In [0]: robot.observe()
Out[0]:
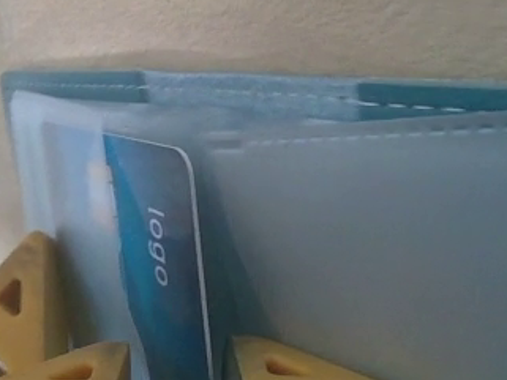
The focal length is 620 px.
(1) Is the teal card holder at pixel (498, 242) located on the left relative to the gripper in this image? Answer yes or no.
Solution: no
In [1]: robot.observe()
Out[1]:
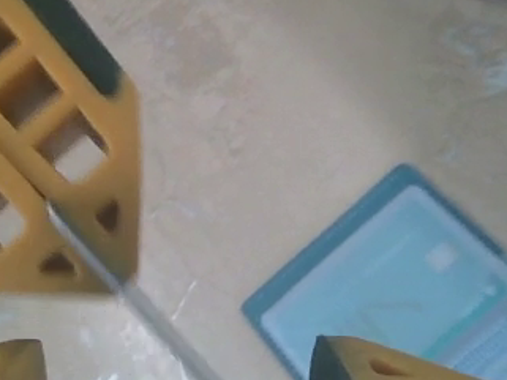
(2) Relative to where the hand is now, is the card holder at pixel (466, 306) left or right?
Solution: right
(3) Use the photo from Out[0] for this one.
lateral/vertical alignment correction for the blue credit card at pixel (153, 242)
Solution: 0.5 cm to the left; 1.5 cm up
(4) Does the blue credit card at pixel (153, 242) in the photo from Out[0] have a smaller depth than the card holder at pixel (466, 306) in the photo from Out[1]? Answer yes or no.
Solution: yes
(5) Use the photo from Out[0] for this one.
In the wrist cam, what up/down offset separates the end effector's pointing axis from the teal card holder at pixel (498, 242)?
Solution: 3.6 cm up
